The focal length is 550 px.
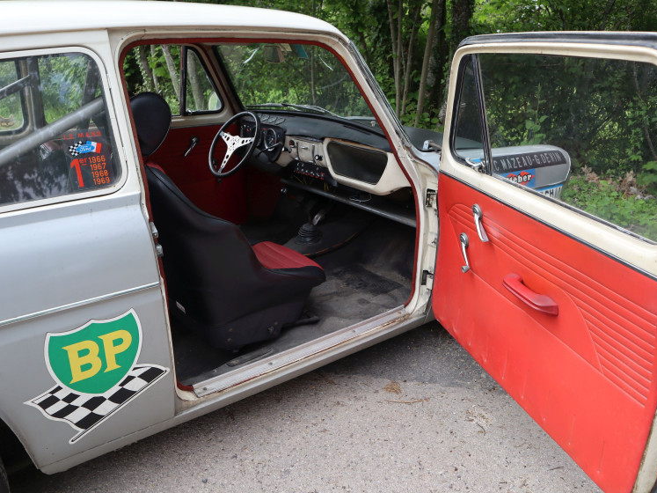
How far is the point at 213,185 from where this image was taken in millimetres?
4123

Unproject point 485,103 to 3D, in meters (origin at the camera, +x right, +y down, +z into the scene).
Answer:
(0.67, -0.61, 2.36)

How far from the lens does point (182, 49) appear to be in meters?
3.82

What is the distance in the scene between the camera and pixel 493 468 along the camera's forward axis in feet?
7.82

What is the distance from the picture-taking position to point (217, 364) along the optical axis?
2739 millimetres

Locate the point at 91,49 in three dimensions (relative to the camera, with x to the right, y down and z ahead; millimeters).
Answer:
(-800, -664, 1863)

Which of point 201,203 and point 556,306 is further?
point 201,203

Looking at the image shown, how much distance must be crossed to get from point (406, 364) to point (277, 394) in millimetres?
747

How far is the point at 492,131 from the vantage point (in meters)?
2.34

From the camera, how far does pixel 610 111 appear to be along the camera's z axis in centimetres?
180

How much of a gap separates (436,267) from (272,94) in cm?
193

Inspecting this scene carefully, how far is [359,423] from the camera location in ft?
8.73

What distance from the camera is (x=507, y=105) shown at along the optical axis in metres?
2.25

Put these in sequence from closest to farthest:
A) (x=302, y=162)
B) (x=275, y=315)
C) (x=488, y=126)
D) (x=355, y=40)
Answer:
(x=488, y=126)
(x=275, y=315)
(x=302, y=162)
(x=355, y=40)

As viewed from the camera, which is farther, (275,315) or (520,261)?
(275,315)

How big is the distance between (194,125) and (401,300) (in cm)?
194

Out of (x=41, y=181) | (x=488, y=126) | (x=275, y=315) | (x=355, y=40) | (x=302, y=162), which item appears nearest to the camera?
(x=41, y=181)

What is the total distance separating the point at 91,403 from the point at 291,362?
0.90m

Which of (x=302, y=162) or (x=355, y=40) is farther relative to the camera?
(x=355, y=40)

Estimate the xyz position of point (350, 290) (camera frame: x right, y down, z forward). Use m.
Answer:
(0.14, 0.28, 3.51)

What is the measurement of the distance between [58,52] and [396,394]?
2.14m

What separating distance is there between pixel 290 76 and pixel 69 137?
6.31 ft

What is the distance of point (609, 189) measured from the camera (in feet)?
5.96
